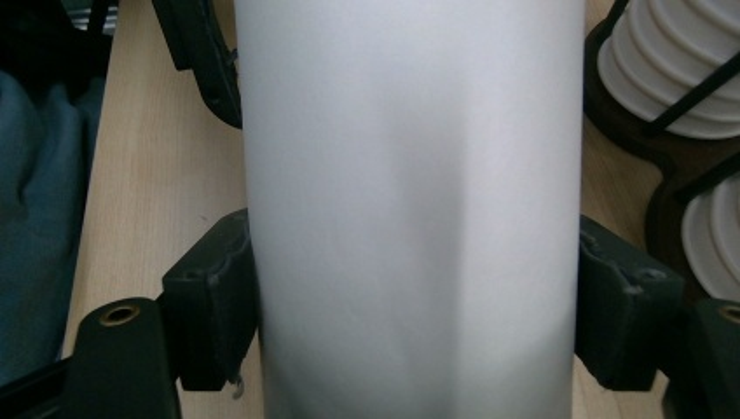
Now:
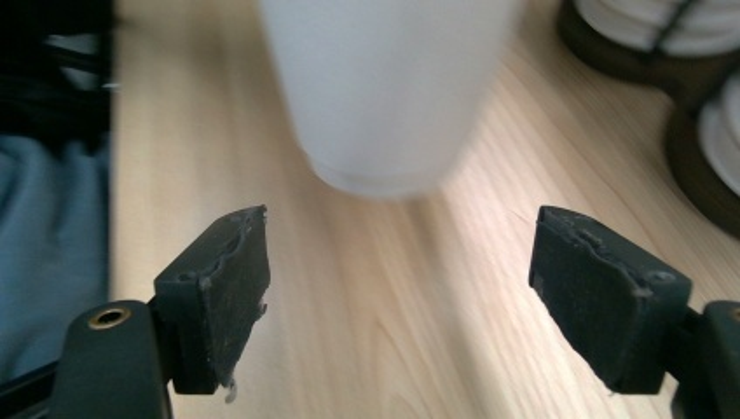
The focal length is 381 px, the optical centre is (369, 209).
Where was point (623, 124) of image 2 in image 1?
[613, 191]
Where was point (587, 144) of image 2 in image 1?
hidden
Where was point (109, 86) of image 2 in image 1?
[105, 30]
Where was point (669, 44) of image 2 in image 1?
[674, 123]
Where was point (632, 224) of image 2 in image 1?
hidden
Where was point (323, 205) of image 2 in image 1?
hidden
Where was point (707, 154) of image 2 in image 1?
[683, 241]
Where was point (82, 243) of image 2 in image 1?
[52, 201]
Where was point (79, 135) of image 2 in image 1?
[66, 78]
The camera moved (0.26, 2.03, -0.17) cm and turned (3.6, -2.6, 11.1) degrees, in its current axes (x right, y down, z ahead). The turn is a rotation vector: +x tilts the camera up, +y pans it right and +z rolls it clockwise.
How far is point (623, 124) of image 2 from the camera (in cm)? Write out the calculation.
In image 1: (613, 191)
Lens distortion: small
With the camera's turn undone = (613, 191) rotated by (-3.6, 2.6, -11.1) degrees = (631, 165)
Disparity in y = 165 - 124 = 41 px
Pixels from centre = 165 - 209 = -44 px
Depth = (focal length * move down - pixels from centre * move ahead) / disparity = (381 * 2.03 - (-44) * (-0.17)) / 41 = (773.43 - 7.48) / 41 = 765.95 / 41 = 18.7 cm
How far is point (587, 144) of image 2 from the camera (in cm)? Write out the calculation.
In image 1: hidden, so can't triangulate
Depth by eye: about 18.9 cm
